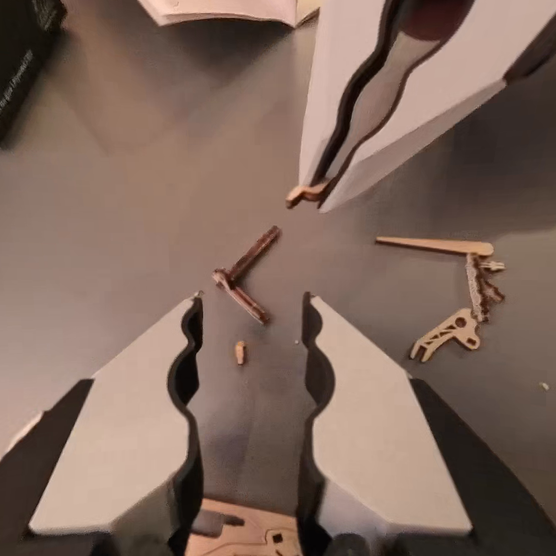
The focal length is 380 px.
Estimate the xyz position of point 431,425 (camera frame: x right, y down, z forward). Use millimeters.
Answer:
(32, 32, 78)

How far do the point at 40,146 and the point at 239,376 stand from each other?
0.17 meters

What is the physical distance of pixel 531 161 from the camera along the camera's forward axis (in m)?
0.21

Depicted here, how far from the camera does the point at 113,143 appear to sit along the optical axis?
21.4 centimetres

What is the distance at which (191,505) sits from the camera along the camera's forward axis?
6.9 centimetres

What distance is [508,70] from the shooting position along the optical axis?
122mm

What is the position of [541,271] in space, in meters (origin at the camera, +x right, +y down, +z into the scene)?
(0.121, 0.001, 0.189)

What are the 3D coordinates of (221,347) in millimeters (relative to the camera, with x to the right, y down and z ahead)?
(-27, 34, 172)

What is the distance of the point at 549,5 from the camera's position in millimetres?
116

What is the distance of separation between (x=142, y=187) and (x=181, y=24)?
0.11 metres

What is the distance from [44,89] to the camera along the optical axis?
0.23 m

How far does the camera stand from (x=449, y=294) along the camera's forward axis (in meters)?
0.18

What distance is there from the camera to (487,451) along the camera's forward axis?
7.3 cm

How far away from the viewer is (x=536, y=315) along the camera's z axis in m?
0.18
